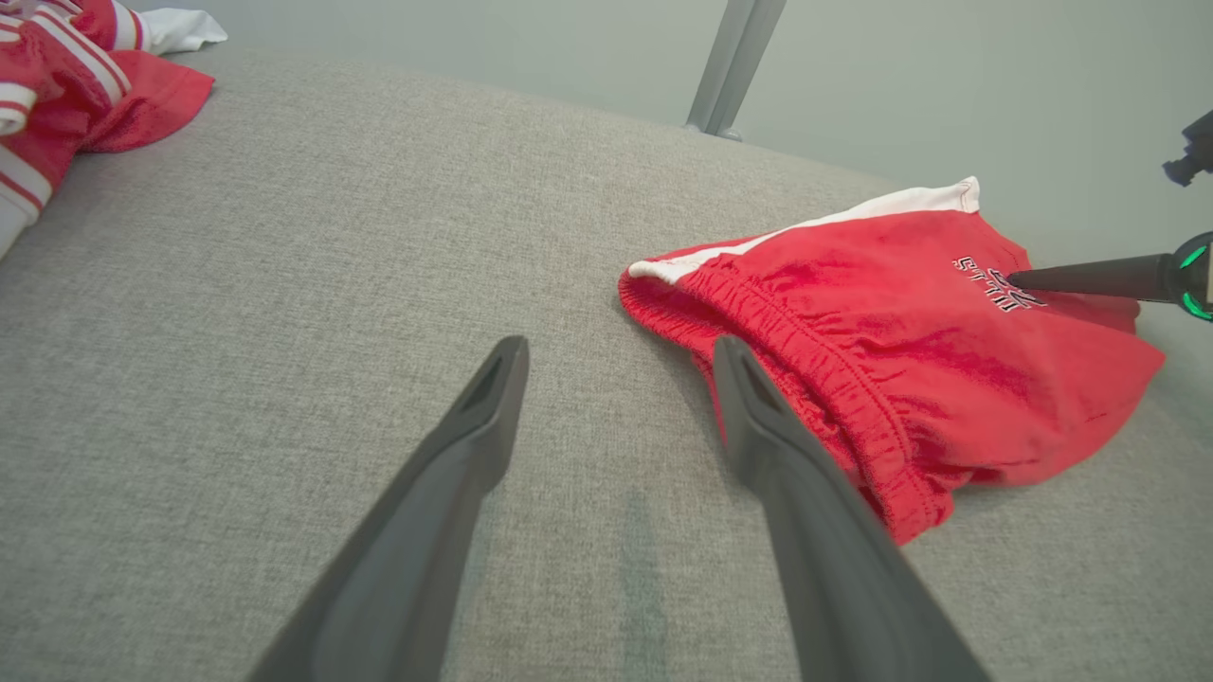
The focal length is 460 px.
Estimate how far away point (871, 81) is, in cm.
61.9
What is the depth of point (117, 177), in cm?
19.2
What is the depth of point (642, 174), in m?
0.276
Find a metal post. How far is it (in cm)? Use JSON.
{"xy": [734, 65], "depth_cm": 60.8}
